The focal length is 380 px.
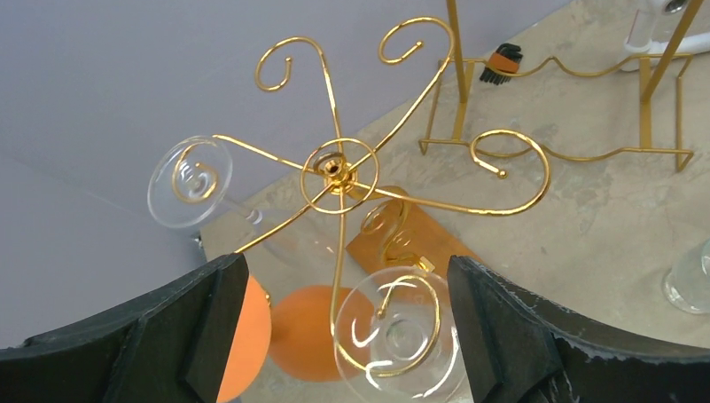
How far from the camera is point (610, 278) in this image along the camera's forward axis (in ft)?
1.505

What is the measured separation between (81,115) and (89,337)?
504mm

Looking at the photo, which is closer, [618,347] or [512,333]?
[618,347]

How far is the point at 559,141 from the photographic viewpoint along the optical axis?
0.545m

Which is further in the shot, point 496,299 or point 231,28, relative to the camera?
point 231,28

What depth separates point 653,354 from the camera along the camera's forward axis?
51 millimetres

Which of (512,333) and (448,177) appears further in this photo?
(448,177)

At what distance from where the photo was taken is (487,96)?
61.4cm

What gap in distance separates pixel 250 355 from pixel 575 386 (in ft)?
0.607

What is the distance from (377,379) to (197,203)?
16.9cm

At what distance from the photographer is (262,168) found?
662 mm

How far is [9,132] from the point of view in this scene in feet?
1.472

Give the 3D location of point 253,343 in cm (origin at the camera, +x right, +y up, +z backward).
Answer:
(-5.6, -7.9, -21.3)

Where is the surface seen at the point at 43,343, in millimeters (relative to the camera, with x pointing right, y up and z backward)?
(-56, -25, -69)

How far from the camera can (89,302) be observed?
462mm

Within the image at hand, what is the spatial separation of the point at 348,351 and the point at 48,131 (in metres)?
0.484

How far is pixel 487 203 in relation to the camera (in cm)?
54.6
